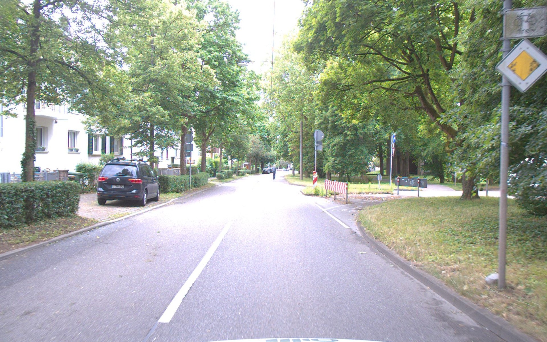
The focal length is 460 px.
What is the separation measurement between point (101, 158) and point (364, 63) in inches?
830

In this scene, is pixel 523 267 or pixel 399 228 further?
pixel 399 228

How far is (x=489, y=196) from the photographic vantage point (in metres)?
20.5

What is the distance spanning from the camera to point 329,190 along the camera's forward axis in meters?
27.2

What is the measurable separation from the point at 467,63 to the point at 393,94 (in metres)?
15.5

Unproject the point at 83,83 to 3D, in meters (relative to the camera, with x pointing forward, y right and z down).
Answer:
(13.18, -5.58, -2.31)

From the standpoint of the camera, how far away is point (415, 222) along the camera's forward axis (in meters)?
11.1

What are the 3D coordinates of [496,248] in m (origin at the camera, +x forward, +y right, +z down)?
(7.43, 3.54, 1.24)

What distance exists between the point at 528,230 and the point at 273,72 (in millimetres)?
44132

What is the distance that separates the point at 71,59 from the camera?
12.6 metres

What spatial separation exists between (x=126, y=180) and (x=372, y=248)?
11.1 meters

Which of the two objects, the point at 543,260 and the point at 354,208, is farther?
the point at 354,208

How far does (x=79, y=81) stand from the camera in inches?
527

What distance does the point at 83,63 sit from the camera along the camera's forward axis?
13.3m

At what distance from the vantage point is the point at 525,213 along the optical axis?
12.4 metres

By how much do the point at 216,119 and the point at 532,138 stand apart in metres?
29.7

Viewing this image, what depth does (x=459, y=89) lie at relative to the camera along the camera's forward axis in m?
9.47

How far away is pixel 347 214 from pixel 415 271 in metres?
9.02

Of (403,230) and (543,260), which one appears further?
(403,230)

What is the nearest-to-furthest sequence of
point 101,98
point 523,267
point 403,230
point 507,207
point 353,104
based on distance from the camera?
point 523,267
point 403,230
point 101,98
point 507,207
point 353,104

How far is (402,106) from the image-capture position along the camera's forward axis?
20415 millimetres

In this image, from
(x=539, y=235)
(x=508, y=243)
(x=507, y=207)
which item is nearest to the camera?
(x=508, y=243)

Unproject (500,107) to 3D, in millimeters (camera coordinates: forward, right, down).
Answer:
(8226, 3987, -1031)
